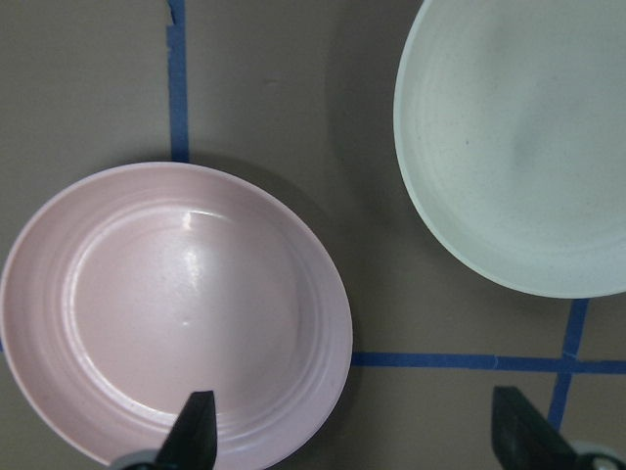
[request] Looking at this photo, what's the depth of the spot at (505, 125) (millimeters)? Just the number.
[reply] 230
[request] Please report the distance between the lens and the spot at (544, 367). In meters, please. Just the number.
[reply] 0.269
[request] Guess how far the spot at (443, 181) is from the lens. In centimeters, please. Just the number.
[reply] 23.3
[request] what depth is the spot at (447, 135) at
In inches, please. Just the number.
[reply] 9.1
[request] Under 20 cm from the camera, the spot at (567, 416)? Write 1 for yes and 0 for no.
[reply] 0
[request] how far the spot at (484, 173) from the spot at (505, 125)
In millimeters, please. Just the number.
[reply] 26
